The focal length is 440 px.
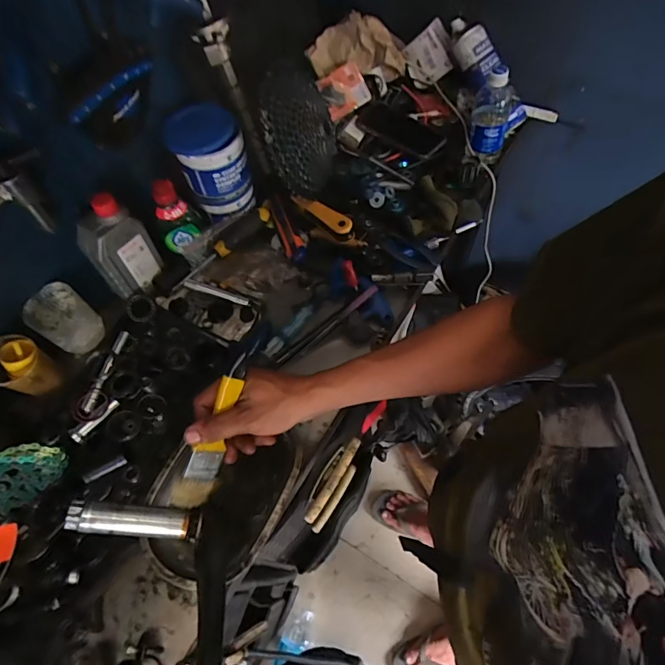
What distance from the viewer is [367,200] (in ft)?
2.259

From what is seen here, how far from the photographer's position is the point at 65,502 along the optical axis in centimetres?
54.4

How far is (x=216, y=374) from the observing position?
0.612 m

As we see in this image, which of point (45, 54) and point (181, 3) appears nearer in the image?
point (45, 54)

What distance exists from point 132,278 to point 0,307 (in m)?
0.164

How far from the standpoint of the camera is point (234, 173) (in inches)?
25.45

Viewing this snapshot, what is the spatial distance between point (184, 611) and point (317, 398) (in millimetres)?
295

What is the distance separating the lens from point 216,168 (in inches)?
24.44

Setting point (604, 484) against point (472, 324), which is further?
point (472, 324)

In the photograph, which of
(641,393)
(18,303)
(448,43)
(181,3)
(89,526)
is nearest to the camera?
(641,393)

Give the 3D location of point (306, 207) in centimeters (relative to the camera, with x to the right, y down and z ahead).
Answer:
(-4.1, -20.1, 69.7)

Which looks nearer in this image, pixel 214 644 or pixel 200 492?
pixel 214 644

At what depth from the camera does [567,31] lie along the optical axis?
63.1 centimetres

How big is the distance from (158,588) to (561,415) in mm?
480

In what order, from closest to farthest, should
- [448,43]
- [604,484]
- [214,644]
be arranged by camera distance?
[604,484], [214,644], [448,43]

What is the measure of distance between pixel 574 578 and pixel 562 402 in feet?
0.346

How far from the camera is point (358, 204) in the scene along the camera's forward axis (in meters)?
0.697

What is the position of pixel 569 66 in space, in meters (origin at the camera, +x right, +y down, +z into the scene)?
(0.382, -0.429, 0.701)

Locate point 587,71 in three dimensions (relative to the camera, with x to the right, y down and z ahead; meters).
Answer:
(0.409, -0.418, 0.698)

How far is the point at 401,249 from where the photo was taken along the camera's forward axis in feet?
2.290

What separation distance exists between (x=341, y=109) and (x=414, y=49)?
177mm

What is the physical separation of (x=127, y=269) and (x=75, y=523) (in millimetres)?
351

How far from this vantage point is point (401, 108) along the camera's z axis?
0.802m
